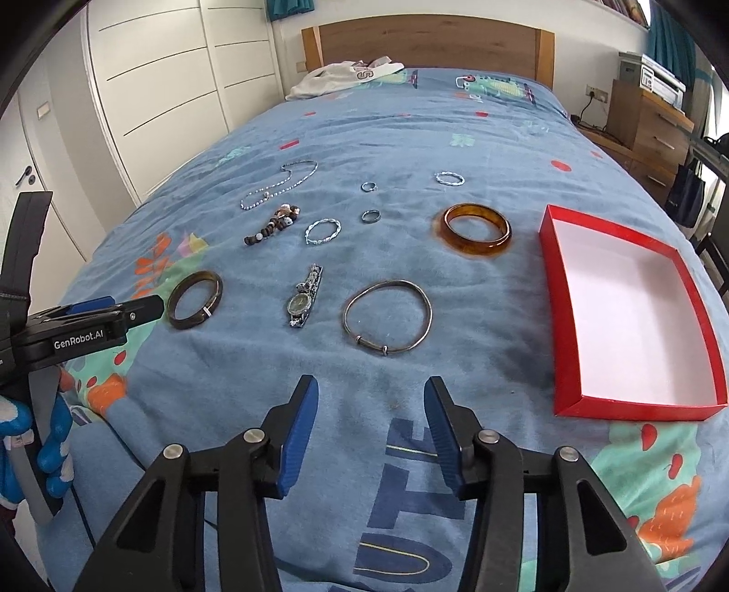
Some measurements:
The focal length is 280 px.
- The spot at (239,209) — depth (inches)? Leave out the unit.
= 14.0
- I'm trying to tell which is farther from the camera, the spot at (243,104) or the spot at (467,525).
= spot at (243,104)
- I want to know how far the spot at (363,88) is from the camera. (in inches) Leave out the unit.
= 41.0
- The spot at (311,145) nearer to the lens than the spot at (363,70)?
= Yes
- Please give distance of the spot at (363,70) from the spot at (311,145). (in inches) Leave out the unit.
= 41.1
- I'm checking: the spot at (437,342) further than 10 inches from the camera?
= No
